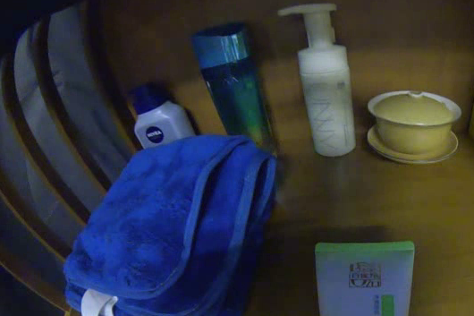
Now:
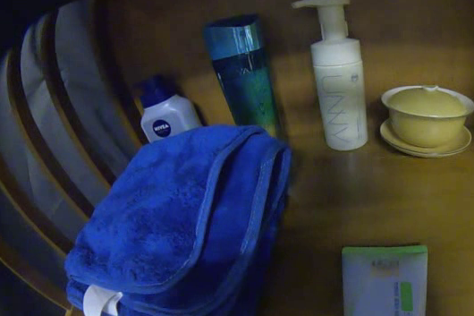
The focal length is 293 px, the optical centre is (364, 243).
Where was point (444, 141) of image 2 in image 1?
[430, 148]
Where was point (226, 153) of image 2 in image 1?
[212, 166]
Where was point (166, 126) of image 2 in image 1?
[159, 133]
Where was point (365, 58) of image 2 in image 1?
[352, 65]
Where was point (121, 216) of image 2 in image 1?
[114, 225]
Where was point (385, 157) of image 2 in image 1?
[372, 163]
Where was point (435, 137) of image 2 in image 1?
[422, 144]
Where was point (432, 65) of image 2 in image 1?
[420, 71]
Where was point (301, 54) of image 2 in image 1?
[289, 60]
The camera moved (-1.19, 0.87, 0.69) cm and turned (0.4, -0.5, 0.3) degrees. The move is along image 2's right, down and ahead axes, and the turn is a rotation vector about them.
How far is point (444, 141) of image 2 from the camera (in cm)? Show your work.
Same point in image 1: (430, 148)
Lens distortion: too large to triangulate
Depth by eye ~ 27.4 cm
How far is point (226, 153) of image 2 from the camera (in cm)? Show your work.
Same point in image 1: (212, 166)
Lens distortion: too large to triangulate
Depth by eye ~ 16.7 cm
